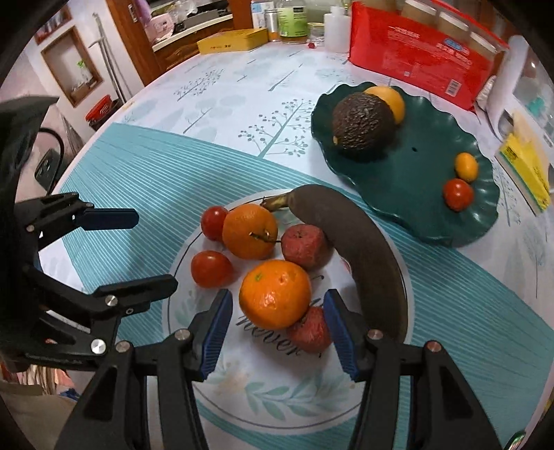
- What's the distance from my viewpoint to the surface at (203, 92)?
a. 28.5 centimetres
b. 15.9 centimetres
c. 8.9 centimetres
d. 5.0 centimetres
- a
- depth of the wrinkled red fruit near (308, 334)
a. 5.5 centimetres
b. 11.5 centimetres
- b
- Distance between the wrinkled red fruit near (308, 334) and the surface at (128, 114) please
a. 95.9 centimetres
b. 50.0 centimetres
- b
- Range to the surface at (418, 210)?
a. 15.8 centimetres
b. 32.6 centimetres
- a
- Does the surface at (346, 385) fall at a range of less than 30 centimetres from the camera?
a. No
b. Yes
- b
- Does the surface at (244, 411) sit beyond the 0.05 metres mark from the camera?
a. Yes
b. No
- a
